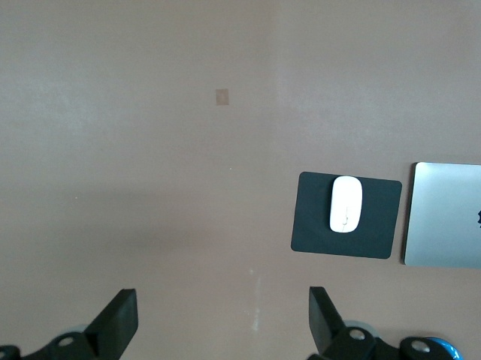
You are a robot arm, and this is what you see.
Prompt: Is the gripper going to be short of the mouse even after moving 200 mm in the direction it points? Write 1 for yes and 0 for no.
Response: 1

Prompt: Side offset from my fingertips to the mouse? Reply in plain English.
Response: The TCP must translate sideways to align with the mouse, by 209 mm to the right.

